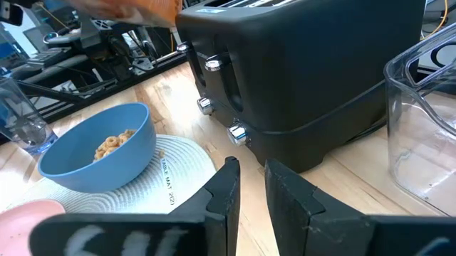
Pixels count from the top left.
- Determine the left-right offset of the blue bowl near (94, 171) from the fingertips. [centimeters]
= 16 to the left
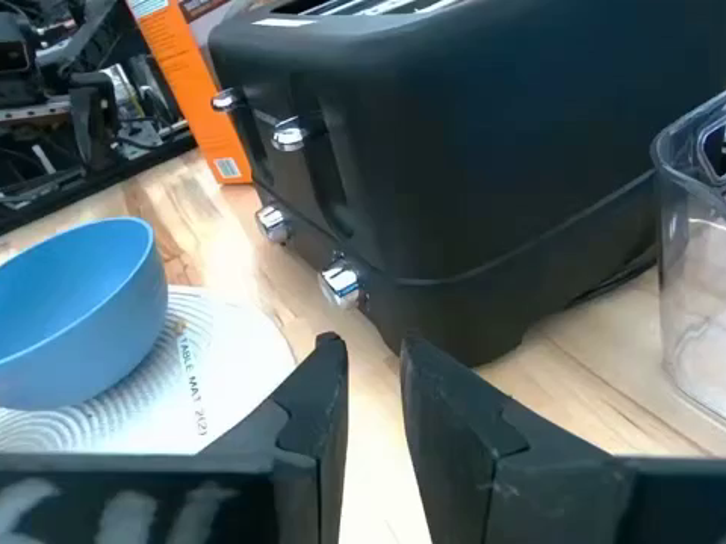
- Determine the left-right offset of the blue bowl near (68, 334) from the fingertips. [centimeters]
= 15 to the left
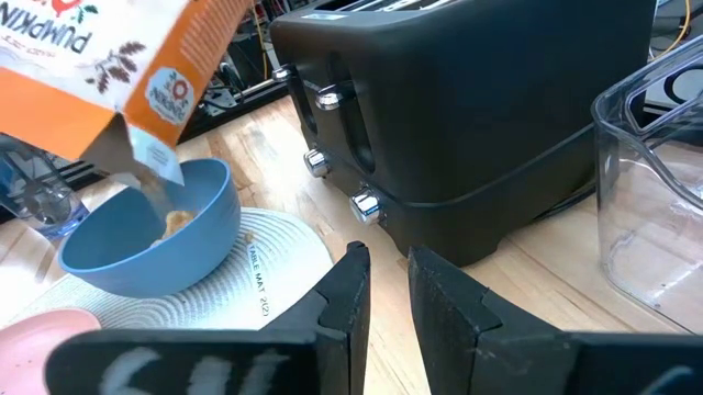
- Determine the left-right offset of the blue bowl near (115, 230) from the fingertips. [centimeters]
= 24 to the left
